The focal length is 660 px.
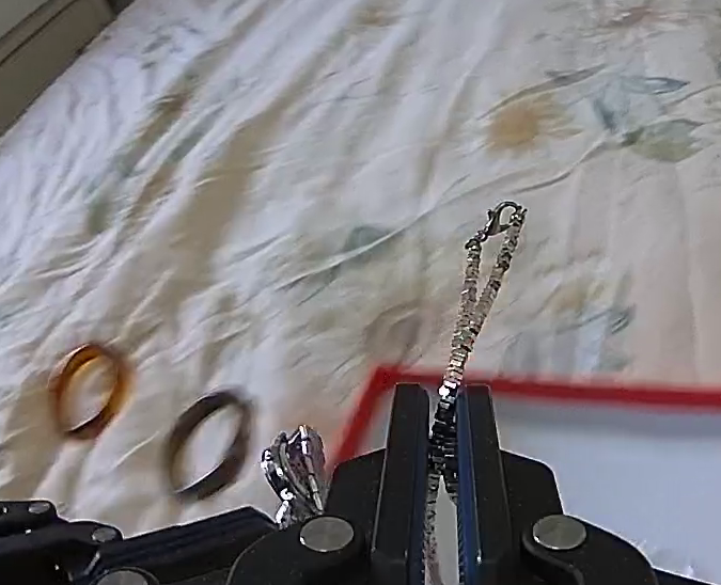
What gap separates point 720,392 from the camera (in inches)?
9.10

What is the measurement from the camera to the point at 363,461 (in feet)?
0.337

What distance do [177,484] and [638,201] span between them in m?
0.325

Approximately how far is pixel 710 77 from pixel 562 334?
253 mm

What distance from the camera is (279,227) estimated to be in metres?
0.501

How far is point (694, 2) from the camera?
501 mm

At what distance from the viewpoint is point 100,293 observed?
50.7 cm

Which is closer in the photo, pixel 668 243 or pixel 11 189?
pixel 668 243

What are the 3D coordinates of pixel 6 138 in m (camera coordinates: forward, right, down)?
(1.132, -0.699, -0.281)

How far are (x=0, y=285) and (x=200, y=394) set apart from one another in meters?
0.392

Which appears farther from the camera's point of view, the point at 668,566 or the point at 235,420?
the point at 235,420

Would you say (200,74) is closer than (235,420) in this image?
No

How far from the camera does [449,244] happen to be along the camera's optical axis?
40.7cm

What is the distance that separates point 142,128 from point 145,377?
16.15 inches

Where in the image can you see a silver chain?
[479, 281]

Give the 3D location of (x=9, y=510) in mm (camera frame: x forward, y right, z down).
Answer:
(170, -106, 66)

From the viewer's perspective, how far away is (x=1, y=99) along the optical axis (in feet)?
5.475

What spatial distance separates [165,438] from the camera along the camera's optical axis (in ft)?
1.338
